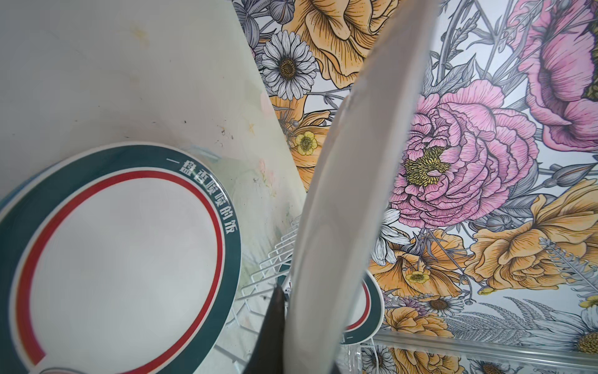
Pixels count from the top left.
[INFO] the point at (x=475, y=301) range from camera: 66.0 centimetres
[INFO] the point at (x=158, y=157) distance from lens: 19.6 centimetres
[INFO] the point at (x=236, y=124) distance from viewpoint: 35.9 centimetres
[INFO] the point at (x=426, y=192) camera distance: 52.0 centimetres
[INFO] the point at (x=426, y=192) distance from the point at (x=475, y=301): 43.3 centimetres
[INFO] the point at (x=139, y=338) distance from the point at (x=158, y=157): 14.2 centimetres
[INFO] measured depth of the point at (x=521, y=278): 57.1 centimetres
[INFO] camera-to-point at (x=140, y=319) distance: 17.3 centimetres
